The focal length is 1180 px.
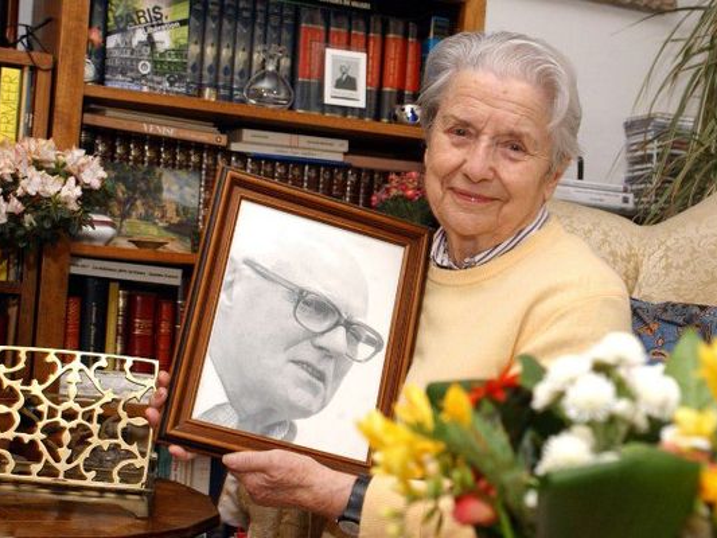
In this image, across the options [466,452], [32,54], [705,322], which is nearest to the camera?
[466,452]

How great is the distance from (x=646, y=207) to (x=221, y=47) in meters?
1.17

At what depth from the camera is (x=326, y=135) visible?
2.98 metres

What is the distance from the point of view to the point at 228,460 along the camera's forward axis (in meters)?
1.60

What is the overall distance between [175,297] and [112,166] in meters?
0.35

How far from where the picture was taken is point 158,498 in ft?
6.82

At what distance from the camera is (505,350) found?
1.67m

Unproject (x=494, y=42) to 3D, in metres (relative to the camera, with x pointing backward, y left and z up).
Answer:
(-1.80, -0.21, 0.35)

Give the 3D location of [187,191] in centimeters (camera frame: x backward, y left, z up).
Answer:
(-287, 42, 19)

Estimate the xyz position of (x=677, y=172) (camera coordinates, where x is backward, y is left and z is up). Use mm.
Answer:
(-3135, -847, 256)

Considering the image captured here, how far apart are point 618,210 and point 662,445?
2.48 metres

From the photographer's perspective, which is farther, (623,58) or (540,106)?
(623,58)

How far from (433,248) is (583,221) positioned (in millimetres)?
619

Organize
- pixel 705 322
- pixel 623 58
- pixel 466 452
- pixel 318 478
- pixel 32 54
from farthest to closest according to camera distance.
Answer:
pixel 623 58, pixel 32 54, pixel 705 322, pixel 318 478, pixel 466 452

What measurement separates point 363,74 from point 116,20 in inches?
23.9

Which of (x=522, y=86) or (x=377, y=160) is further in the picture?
(x=377, y=160)

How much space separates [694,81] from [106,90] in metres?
1.54

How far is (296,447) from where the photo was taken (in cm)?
165

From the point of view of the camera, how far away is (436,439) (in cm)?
75

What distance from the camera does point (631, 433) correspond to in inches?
28.8

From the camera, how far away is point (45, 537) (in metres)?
1.71

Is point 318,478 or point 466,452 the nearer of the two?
point 466,452

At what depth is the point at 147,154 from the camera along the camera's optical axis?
2.85 meters
